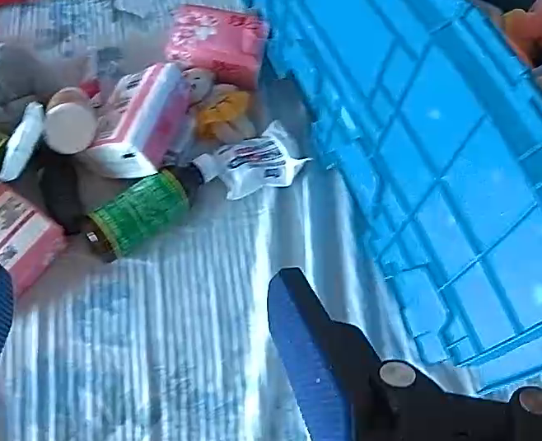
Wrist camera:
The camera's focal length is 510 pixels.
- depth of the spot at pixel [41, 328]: 17.5 inches.
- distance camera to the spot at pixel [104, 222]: 17.9 inches.
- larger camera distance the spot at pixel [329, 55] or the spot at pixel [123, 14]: The spot at pixel [123, 14].
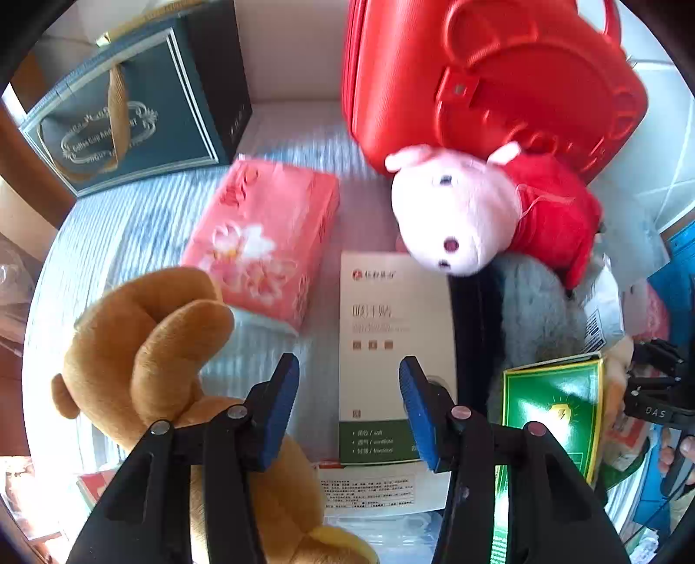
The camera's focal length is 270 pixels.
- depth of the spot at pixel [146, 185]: 9.1 inches.
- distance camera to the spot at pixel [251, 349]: 7.4 inches.
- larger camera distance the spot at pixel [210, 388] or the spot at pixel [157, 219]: The spot at pixel [157, 219].
